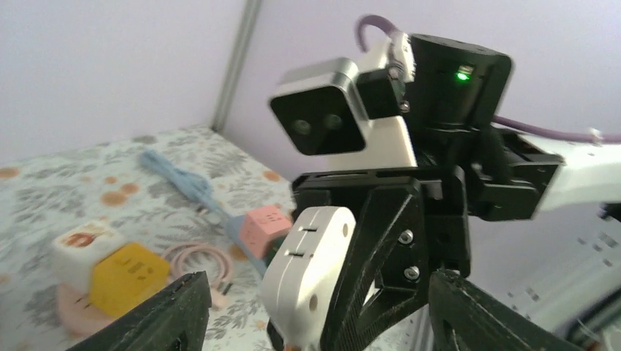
- Using depth, how far is pixel (128, 107) from pixel (123, 167) in inches? Digits only.
= 5.2
- What's the camera's distance to pixel (560, 124) in inches? Digits only.
= 23.5
- How far back from the lens is pixel (128, 107) in inches? Digits only.
= 26.3
- Pixel (458, 289) is how far from pixel (62, 70) in inches? Digits only.
= 25.9
- Is pixel (458, 289) or pixel (123, 167) the nearer one?
= pixel (458, 289)
